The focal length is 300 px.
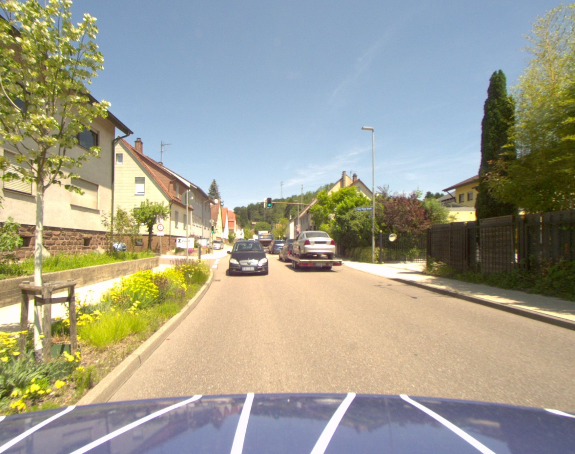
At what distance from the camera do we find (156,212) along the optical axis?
21.9 m

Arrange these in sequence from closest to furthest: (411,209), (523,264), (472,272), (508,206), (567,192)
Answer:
(567,192)
(523,264)
(508,206)
(472,272)
(411,209)

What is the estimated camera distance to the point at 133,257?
42.7ft

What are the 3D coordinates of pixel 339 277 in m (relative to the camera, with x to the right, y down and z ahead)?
(2.21, 2.27, 13.65)

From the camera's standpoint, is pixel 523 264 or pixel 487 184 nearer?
pixel 523 264

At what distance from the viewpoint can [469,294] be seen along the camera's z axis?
871cm

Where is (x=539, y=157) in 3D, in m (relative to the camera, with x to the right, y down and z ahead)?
(6.21, -1.72, 8.49)

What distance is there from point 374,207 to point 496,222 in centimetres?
921

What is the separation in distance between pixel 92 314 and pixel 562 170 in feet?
35.2

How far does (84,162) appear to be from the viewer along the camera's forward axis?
11.8 ft

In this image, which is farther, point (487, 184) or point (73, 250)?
point (73, 250)

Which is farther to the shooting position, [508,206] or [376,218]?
[376,218]

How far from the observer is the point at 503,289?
8.76 m

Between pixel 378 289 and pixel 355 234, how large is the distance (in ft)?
35.9

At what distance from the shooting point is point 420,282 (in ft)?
36.1

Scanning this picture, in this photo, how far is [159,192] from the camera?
25430mm

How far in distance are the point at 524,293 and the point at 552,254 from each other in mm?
1118

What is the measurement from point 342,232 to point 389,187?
5062 millimetres

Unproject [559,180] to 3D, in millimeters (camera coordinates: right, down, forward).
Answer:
(5412, -910, 6879)

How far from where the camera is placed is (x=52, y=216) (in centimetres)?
1063

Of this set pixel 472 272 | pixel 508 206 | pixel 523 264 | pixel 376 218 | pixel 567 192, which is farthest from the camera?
pixel 376 218

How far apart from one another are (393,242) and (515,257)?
888 cm

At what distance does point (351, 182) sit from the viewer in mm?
52711
